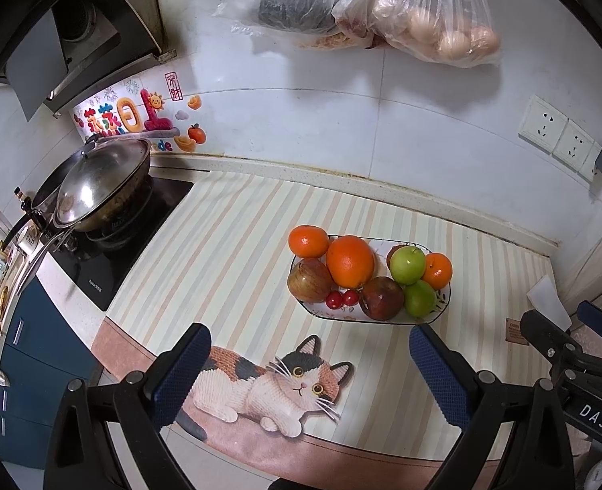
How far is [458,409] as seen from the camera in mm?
58

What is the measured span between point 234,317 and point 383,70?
1.582 feet

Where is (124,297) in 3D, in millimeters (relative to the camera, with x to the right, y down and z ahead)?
(-380, 108, 420)

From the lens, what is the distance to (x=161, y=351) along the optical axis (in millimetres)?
355

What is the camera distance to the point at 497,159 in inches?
13.23

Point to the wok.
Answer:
(90, 185)

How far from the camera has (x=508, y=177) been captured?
34.7 centimetres

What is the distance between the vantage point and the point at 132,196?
45.8 cm

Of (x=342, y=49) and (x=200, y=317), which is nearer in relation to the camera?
(x=342, y=49)

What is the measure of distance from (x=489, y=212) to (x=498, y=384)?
0.53m

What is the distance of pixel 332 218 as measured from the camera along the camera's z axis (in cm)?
50.6

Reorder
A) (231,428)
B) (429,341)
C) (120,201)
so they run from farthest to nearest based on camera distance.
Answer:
(120,201)
(231,428)
(429,341)

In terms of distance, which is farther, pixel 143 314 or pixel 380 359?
pixel 143 314

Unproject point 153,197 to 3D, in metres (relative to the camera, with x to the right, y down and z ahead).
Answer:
(-0.413, -0.135, 0.595)

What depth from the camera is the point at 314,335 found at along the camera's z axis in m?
0.37

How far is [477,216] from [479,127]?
213 millimetres

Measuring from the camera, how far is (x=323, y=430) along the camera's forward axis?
10.86 inches

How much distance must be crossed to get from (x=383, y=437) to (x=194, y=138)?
0.77 metres
